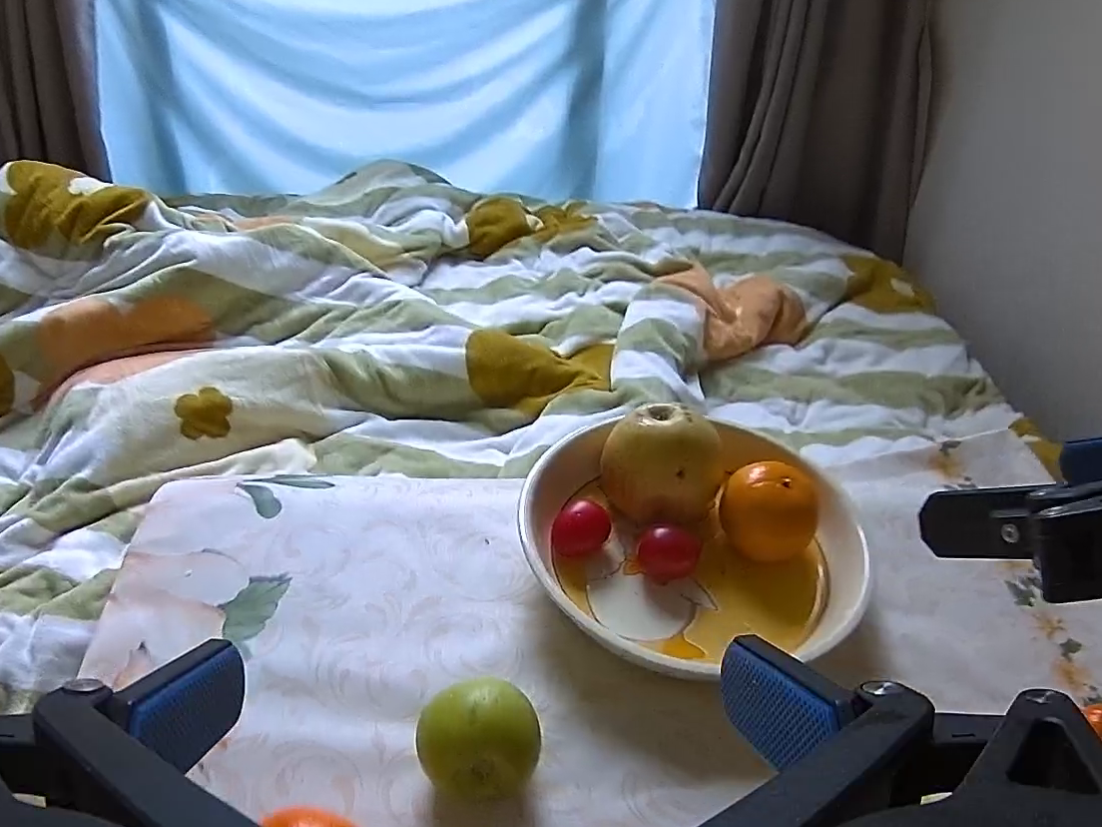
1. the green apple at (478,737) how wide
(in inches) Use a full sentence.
In reality, the green apple at (478,737) is 2.0 in wide.
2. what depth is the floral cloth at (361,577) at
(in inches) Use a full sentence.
Measured from the camera, the floral cloth at (361,577) is 15.5 in away.
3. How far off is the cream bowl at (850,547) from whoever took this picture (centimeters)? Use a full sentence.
The cream bowl at (850,547) sits 37.6 cm from the camera.
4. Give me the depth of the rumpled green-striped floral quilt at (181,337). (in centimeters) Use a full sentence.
Along the camera's viewing axis, the rumpled green-striped floral quilt at (181,337) is 86.9 cm out.
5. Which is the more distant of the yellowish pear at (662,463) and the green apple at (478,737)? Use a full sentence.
Comparing how far the yellowish pear at (662,463) and the green apple at (478,737) are from the camera, the farther is the yellowish pear.
